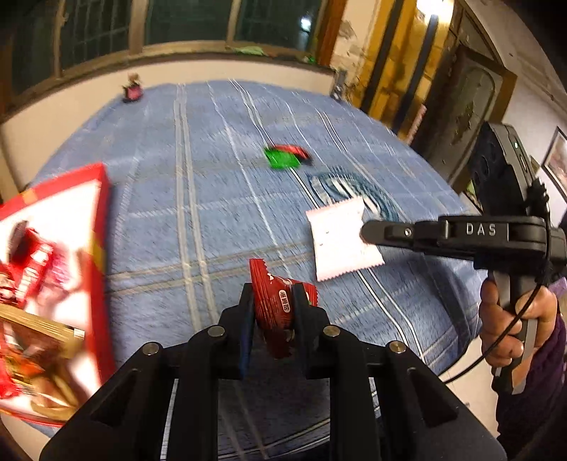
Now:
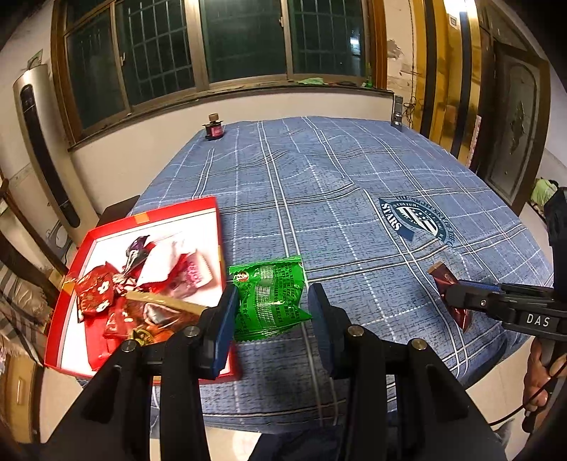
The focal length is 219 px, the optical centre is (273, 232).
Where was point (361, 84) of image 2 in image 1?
[303, 58]
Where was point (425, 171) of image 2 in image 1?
[362, 145]
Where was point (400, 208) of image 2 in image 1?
[334, 180]
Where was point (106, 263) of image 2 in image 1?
out of view
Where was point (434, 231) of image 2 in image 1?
[375, 209]
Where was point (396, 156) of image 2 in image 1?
[331, 126]
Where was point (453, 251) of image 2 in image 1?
hidden
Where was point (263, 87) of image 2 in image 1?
[198, 52]
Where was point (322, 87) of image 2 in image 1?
[261, 58]
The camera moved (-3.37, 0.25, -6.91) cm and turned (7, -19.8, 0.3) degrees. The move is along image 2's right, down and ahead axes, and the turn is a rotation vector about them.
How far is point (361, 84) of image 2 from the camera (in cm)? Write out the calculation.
Match in image 1: (303, 58)
Lens distortion: too large to triangulate
Depth by eye ≈ 125.5 cm
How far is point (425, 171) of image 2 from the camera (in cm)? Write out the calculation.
Match in image 1: (362, 145)
Lens distortion: too large to triangulate
Depth by eye ≈ 41.4 cm
